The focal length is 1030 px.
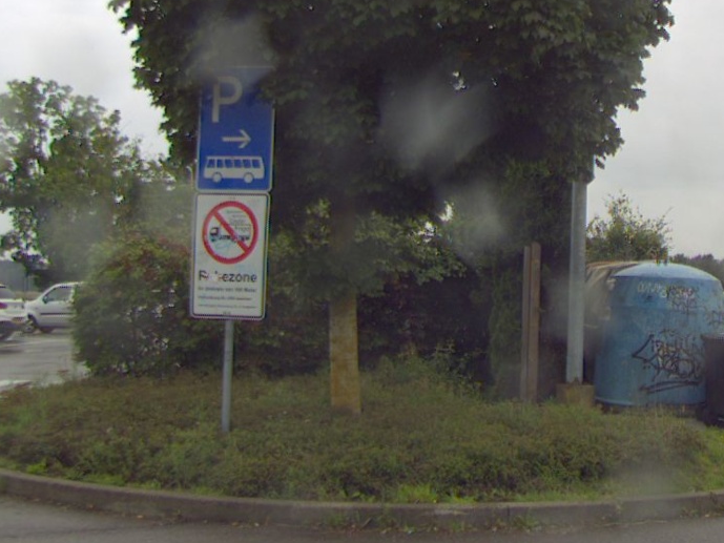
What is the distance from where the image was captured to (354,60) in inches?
294

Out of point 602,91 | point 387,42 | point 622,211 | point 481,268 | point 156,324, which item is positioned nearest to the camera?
point 602,91

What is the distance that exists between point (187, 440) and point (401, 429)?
149cm

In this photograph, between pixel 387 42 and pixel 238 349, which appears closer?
pixel 387 42

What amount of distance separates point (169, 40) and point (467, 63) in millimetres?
2175

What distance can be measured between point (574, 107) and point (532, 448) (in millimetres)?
2481

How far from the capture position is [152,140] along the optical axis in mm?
7678

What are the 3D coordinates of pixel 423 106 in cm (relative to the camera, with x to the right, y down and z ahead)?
(49, -123, 799)

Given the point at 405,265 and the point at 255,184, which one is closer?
the point at 255,184

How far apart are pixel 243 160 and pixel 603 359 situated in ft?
17.3

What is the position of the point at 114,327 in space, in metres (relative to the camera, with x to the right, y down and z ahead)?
(-2.80, 0.61, 12.11)

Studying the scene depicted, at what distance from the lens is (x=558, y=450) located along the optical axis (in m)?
7.16

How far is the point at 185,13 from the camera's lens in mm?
7439

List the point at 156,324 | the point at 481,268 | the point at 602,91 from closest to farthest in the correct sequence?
the point at 602,91
the point at 156,324
the point at 481,268

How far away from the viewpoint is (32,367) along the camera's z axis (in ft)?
35.7

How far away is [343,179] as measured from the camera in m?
7.86

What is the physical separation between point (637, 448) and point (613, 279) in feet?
13.9

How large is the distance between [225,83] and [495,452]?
3.26 meters

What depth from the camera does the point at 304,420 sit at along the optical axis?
740cm

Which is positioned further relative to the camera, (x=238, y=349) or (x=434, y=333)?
(x=434, y=333)

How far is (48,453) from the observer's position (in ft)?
25.2

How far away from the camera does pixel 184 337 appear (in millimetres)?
11830

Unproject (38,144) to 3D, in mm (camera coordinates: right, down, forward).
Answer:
(-21382, -8122, 71504)
